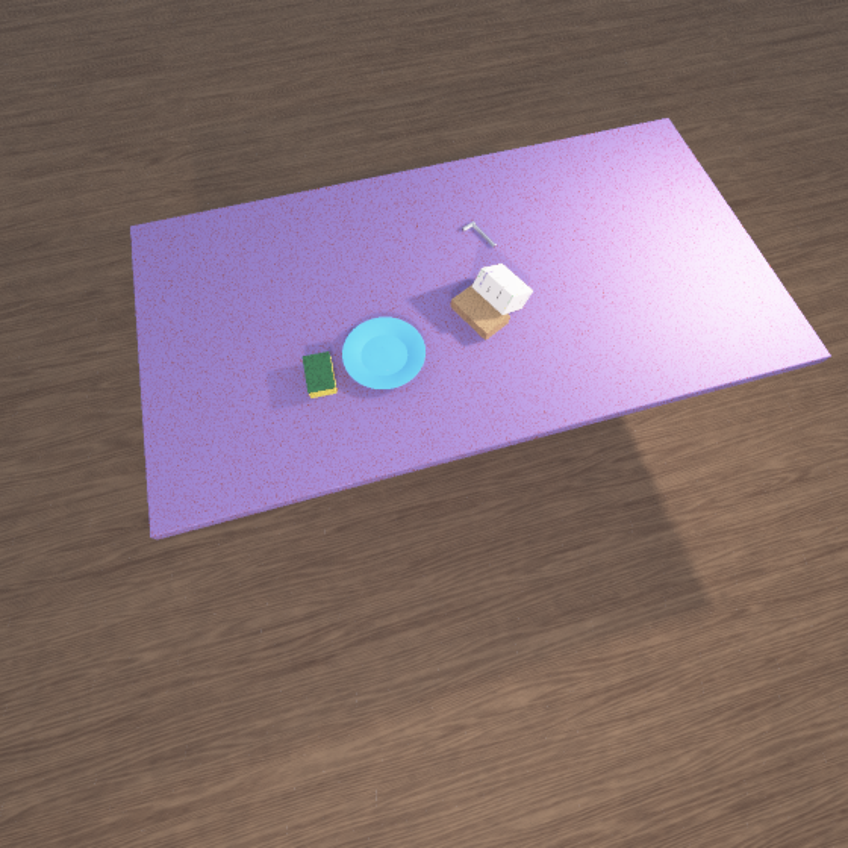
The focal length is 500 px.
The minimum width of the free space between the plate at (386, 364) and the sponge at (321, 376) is 2.4 centimeters.
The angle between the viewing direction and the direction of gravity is 23°.
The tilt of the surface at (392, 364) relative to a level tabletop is 1°.
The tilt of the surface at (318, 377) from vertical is 90°.
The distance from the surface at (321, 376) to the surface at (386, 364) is 13.9 centimeters.
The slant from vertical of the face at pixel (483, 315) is 89°.
